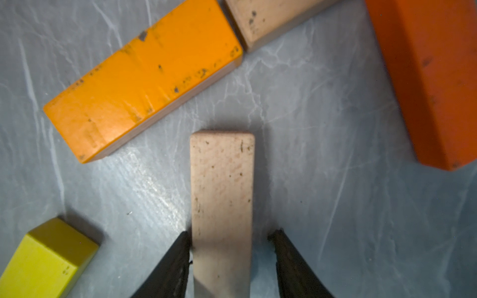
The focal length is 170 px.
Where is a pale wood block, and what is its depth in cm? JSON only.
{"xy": [222, 151], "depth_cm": 7.5}
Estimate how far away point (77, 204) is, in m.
0.095
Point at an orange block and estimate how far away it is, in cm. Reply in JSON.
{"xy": [426, 31], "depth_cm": 6.8}
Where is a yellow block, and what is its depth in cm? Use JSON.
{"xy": [187, 51], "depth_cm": 6.9}
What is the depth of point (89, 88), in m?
0.071
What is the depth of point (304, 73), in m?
0.084
